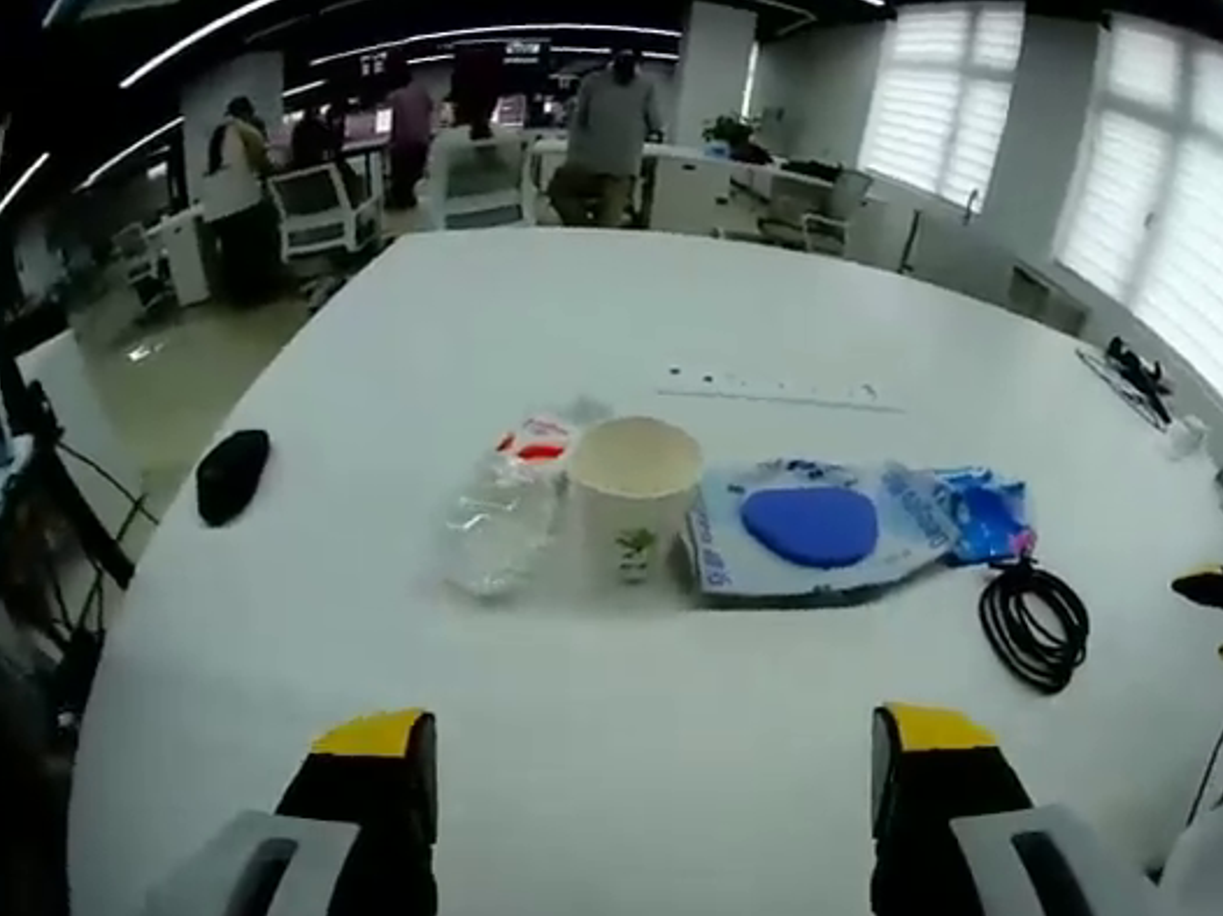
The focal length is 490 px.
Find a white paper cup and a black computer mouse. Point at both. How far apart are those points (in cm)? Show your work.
White paper cup: pixel (633, 468), depth: about 27.5 cm
Black computer mouse: pixel (231, 468), depth: about 28.8 cm
Gap across the image: about 33.1 cm
Depth gap = 28.8 - 27.5 = 1.3 cm
Straight-line distance = sqrt(gap across the image^2 + depth gap^2) = sqrt(33.1^2 + 1.3^2) = 33.1 cm
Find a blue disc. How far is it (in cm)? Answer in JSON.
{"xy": [814, 526], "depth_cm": 33.9}
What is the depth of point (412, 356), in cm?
46.7
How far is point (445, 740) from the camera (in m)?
0.22
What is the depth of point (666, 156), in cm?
249.1
